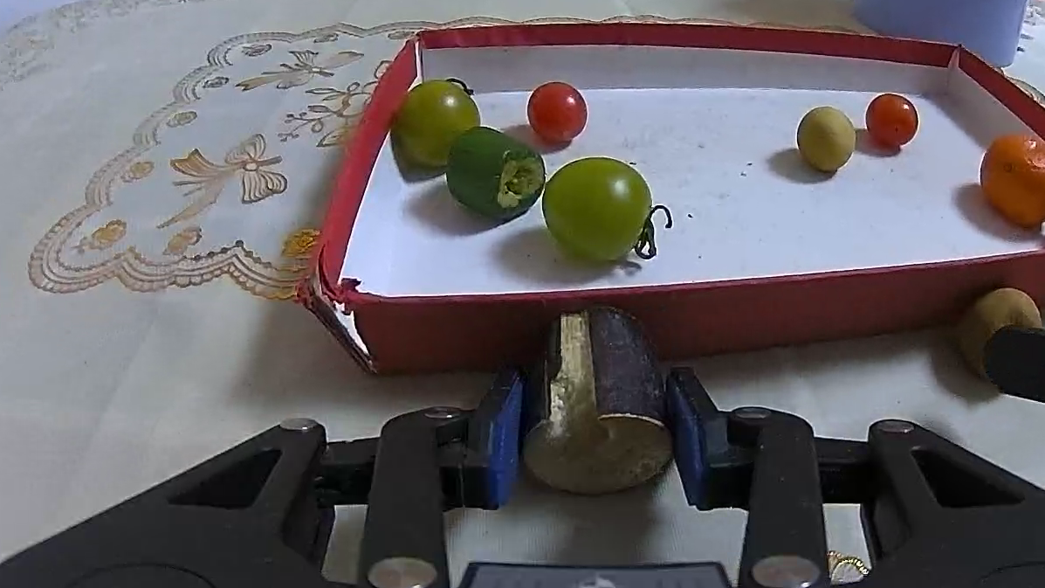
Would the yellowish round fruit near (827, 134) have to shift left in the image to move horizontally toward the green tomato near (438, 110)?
Yes
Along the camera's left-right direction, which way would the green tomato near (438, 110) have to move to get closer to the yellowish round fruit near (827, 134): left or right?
Right
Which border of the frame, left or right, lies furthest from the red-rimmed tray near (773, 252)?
Left
